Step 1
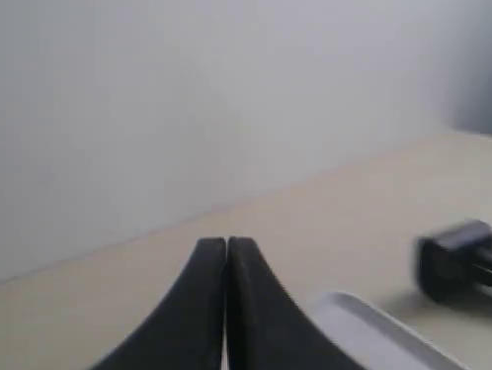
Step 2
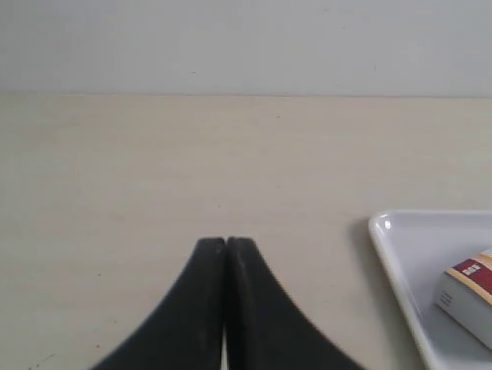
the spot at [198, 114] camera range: 0.636 m.
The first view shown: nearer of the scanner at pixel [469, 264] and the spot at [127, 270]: The scanner at pixel [469, 264].
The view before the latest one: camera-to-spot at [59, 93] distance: 0.620 m.
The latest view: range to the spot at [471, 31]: 0.655 m.
